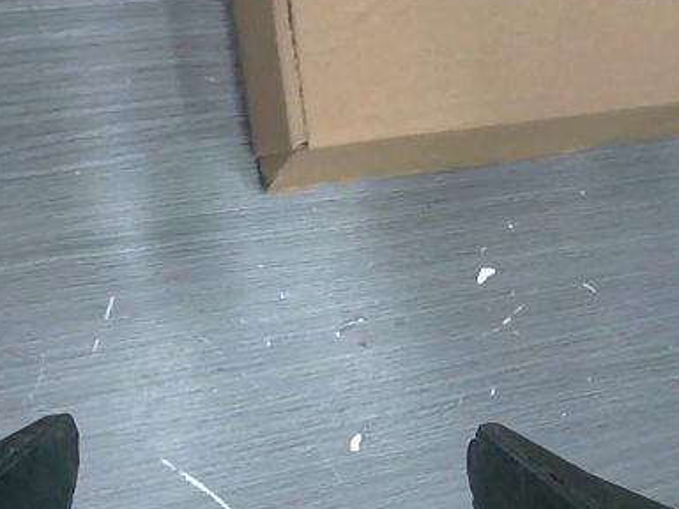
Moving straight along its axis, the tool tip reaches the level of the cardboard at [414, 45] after 0.16 m.
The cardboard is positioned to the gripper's right.
